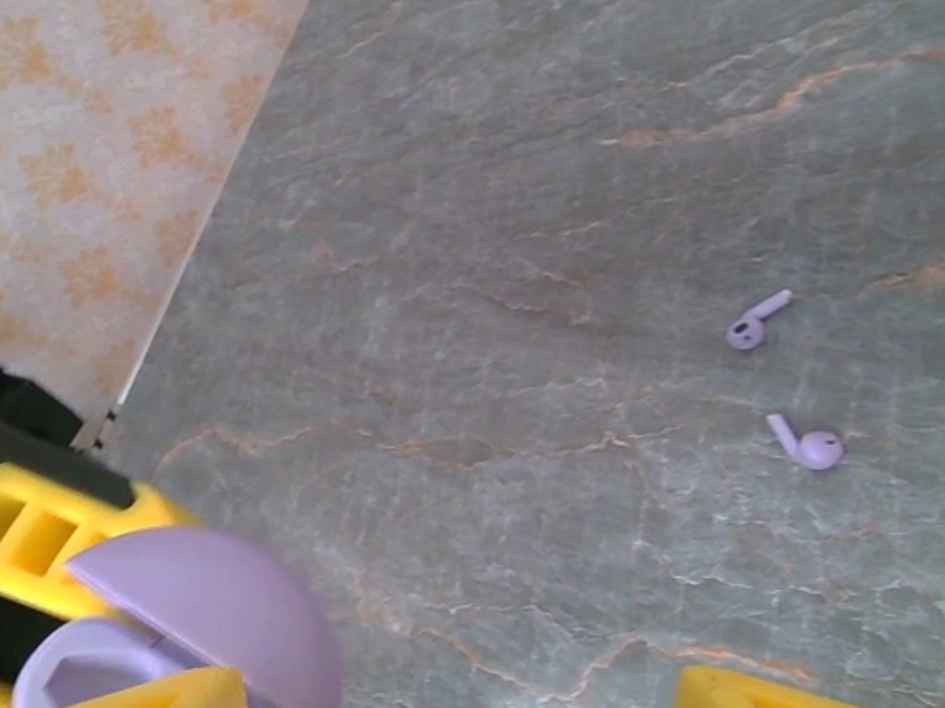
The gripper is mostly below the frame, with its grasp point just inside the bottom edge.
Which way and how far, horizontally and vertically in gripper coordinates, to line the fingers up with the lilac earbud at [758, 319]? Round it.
Go 13 cm to the right and 3 cm down.
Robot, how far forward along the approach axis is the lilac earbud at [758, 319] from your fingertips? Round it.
About 24 cm along the axis.
